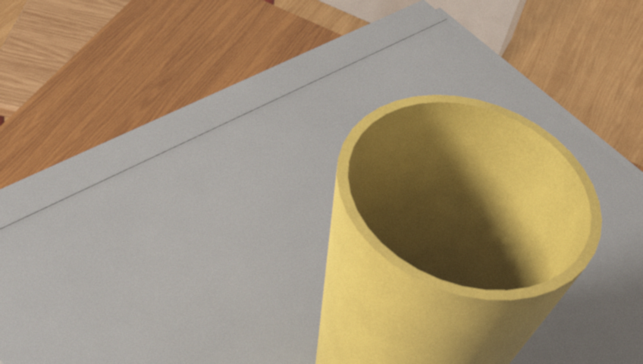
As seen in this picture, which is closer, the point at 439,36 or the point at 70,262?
the point at 70,262

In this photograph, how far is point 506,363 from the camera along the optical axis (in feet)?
1.032

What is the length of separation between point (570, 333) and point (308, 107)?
0.459 feet

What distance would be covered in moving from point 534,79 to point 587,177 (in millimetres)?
2527

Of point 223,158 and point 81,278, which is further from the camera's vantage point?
point 223,158

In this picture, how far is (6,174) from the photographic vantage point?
1184mm

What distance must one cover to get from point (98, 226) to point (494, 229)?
14.4 centimetres

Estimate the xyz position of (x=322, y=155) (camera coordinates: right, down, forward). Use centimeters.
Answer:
(0.0, -1.0, 43.9)

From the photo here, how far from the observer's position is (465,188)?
33.8 cm

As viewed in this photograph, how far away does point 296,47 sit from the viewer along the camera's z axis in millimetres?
1405

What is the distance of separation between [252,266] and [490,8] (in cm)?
231.6

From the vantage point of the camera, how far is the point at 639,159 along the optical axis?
264.3 centimetres

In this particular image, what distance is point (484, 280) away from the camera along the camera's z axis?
351mm

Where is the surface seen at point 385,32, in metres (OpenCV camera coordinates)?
(0.029, -0.067, 0.496)

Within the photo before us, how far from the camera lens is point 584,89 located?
109.58 inches

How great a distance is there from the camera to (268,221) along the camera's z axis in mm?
411

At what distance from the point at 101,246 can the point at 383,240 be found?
10.5cm

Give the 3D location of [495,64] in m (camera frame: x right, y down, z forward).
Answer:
(0.078, -0.052, 0.495)

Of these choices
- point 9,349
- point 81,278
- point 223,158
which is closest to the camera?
point 9,349

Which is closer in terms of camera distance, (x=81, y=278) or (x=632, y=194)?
(x=81, y=278)

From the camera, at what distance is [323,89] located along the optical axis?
465 millimetres

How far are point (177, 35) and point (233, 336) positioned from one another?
3.429ft

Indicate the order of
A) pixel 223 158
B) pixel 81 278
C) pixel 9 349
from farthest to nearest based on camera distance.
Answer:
pixel 223 158
pixel 81 278
pixel 9 349
